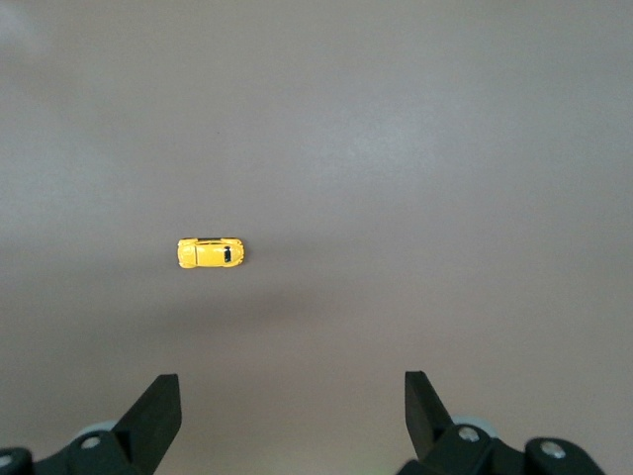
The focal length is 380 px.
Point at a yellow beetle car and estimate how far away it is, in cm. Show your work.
Pixel: (196, 251)
Endpoints: (178, 252), (243, 252)
Span in the image = 243 - 178 = 65 px
Real span ~ 10.1 cm
Distance = focal length * real span / span in the image = 380 * 10.1 / 65 = 59.0 cm
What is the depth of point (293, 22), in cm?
57.5
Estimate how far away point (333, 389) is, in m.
0.658
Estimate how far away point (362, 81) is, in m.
0.587
